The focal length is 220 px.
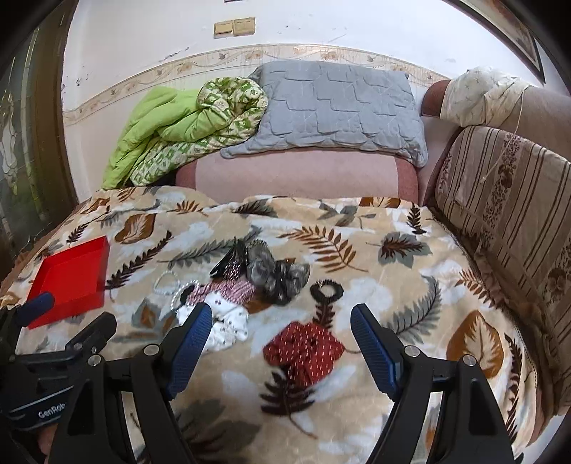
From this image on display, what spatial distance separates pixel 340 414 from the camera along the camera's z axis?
17.4 cm

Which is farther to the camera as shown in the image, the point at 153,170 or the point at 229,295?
the point at 153,170

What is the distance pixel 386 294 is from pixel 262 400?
25.4cm

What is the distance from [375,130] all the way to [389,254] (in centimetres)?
39.9

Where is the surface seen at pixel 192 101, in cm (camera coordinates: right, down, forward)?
(-30.0, -48.9, 57.2)

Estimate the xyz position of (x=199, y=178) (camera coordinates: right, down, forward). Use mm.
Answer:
(-249, -208, 610)

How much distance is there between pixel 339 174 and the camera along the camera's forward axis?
1.960 ft

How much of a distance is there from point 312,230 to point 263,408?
0.387 m

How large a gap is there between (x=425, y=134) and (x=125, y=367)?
0.899 metres

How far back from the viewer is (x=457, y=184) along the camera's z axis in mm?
458

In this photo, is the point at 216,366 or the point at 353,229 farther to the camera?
the point at 353,229

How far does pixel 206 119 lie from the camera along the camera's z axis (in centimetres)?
53.2

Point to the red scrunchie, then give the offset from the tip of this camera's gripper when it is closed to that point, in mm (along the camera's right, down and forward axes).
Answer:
(303, 348), offset (24, 80, 105)

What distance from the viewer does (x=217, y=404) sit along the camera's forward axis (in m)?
0.187

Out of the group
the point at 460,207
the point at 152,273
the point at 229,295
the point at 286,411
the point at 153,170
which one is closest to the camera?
the point at 286,411

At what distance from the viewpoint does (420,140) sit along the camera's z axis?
55.4cm

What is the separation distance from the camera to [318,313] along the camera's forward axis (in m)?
0.313

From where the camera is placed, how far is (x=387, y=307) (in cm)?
31.1
